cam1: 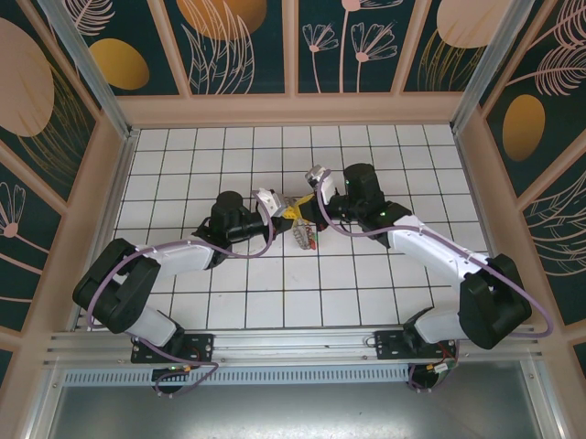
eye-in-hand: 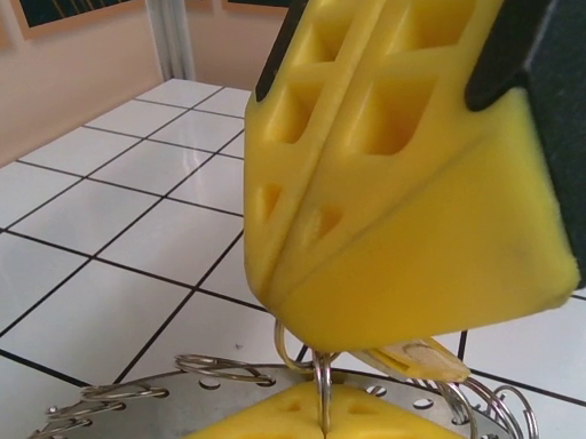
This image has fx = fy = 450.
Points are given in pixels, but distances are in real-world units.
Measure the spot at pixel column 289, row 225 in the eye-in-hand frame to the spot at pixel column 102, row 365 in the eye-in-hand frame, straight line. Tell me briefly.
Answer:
My estimate is 28.1 cm.
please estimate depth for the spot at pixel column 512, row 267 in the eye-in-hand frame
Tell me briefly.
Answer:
It's 5.4 cm away.
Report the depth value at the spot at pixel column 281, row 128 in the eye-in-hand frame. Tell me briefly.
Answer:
It's roughly 7.4 cm from the lens.
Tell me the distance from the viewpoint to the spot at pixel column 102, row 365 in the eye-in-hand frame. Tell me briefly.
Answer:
29.6 cm.
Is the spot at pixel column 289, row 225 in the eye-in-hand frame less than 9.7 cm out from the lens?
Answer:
Yes
